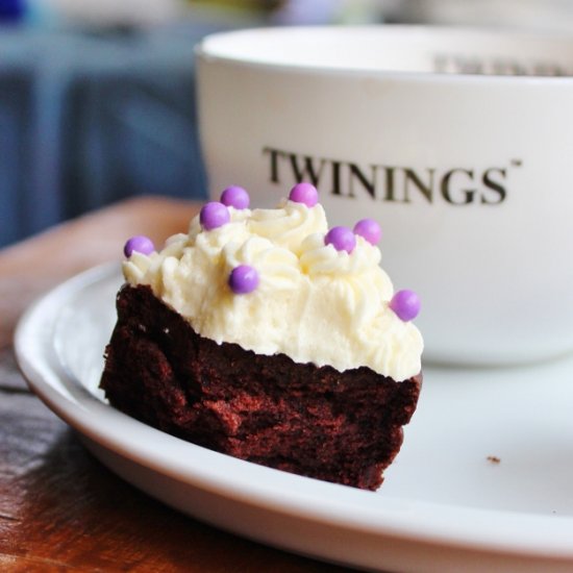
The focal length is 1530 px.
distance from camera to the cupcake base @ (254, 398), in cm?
28.9 cm
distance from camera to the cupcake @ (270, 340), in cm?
28.5 cm
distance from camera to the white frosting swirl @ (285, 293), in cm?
28.7 cm
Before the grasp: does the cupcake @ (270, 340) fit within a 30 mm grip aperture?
Nope
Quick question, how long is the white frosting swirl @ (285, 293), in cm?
5.6 cm
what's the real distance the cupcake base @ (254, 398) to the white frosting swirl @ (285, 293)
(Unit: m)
0.021 m
